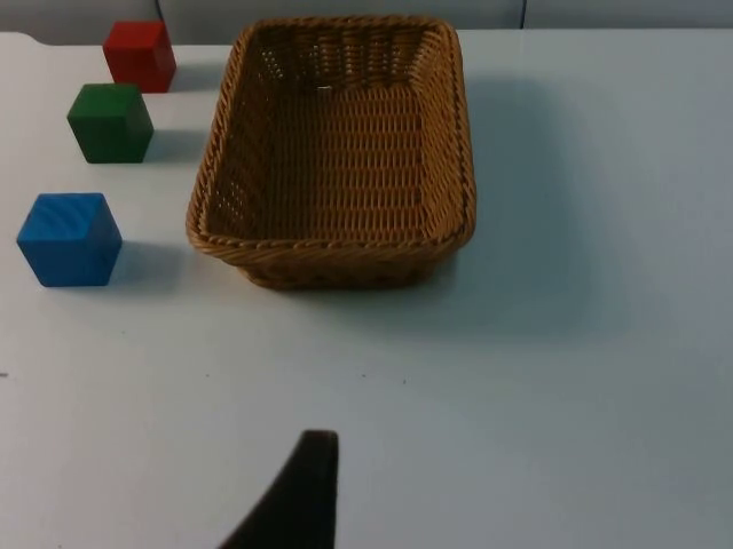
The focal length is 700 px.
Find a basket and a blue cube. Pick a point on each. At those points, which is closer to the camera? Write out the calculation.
Basket: pixel (338, 150), depth ≈ 62.0 cm
Blue cube: pixel (69, 239), depth ≈ 49.4 cm
Comparison: 49.4 < 62.0
Closer: blue cube
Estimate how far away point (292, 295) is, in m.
0.517
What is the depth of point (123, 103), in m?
0.603
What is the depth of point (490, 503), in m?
0.406
